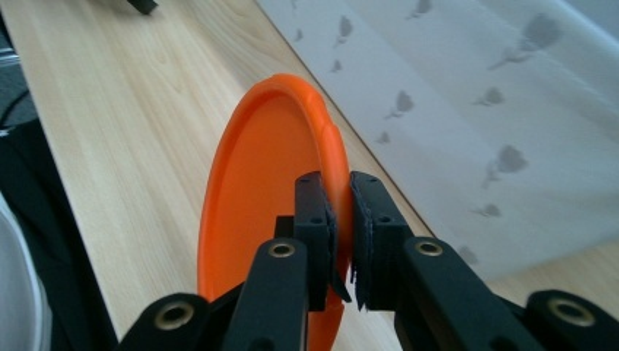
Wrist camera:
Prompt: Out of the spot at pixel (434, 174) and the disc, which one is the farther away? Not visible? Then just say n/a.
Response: spot at pixel (434, 174)

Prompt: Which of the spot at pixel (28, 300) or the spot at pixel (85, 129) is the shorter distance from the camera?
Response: spot at pixel (28, 300)

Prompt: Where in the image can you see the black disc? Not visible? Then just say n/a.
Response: n/a

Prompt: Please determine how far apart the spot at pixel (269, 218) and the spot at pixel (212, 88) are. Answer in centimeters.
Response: 22.2

